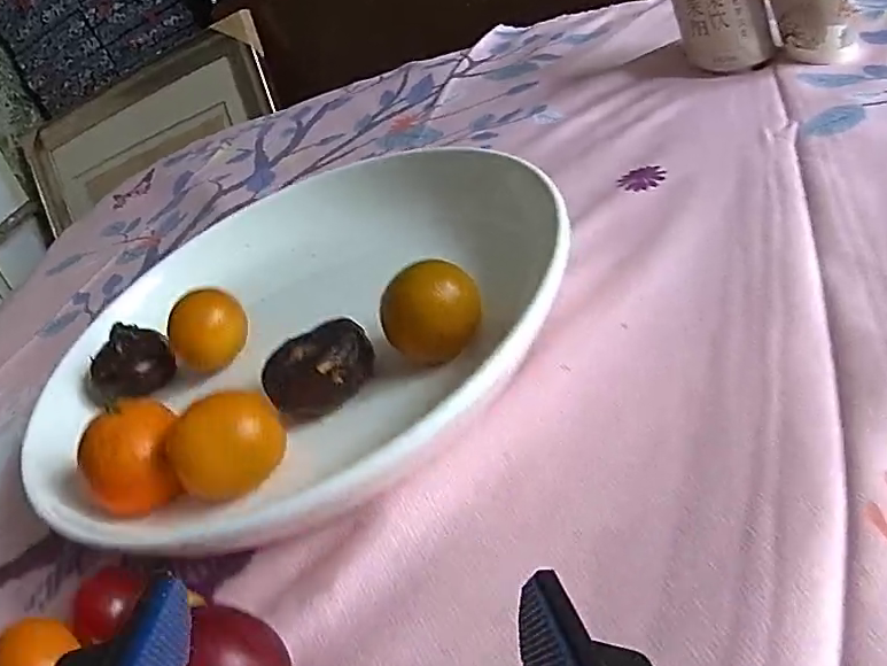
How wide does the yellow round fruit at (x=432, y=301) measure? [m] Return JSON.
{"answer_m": 0.037}
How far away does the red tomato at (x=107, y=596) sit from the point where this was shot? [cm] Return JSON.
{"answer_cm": 21.7}
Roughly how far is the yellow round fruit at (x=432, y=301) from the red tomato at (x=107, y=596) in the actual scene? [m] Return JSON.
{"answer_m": 0.149}
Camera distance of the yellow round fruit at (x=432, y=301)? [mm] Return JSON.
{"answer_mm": 242}
